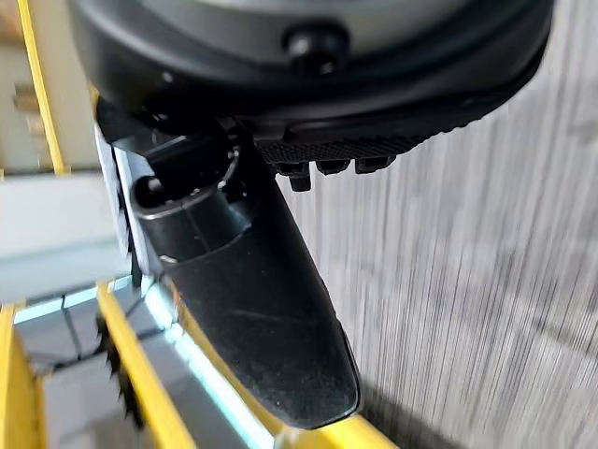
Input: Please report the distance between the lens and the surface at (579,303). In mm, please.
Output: approx. 487mm
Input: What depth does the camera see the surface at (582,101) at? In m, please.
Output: approx. 0.432m
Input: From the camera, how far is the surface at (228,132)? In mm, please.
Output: approx. 61mm
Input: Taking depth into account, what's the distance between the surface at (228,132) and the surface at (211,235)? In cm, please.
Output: approx. 2.3cm
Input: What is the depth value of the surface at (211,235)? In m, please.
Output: approx. 0.064m
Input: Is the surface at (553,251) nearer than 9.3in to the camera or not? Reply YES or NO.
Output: NO
